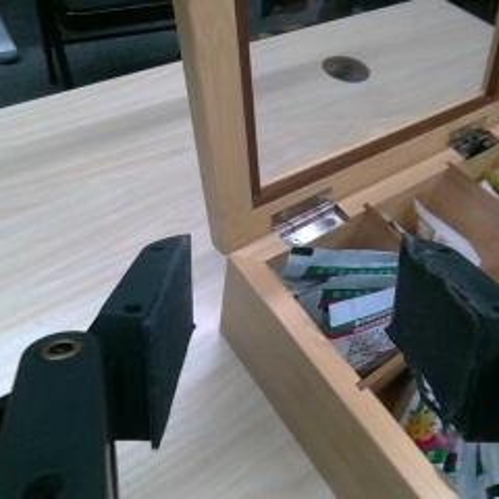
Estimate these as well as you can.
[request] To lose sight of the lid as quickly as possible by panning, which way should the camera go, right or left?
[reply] left
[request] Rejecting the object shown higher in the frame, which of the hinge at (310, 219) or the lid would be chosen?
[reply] the hinge
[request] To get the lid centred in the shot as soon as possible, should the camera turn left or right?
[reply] right
